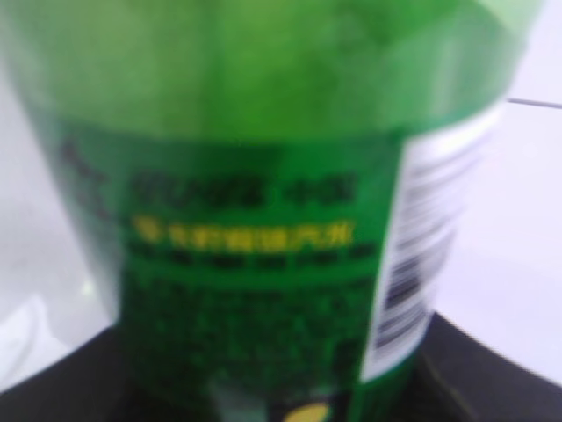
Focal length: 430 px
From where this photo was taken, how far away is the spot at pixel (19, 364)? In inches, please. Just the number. 6.9
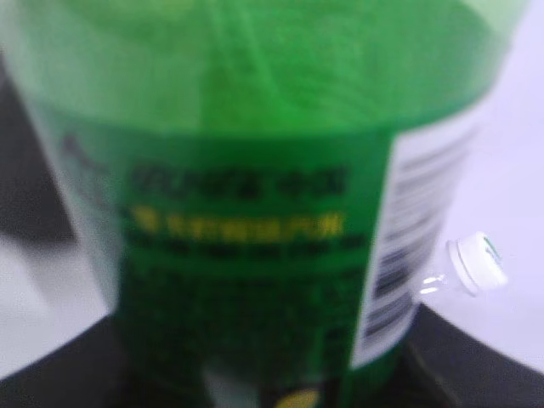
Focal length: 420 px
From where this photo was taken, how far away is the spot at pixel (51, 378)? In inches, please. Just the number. 2.4
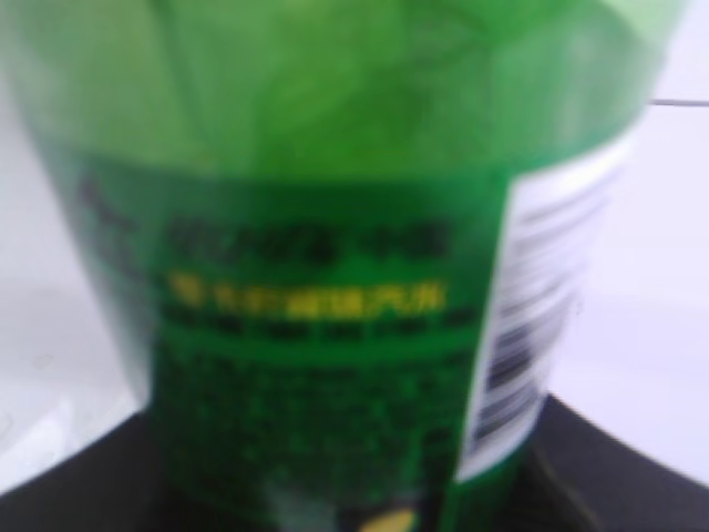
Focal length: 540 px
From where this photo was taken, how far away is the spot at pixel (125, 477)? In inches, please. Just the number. 2.6
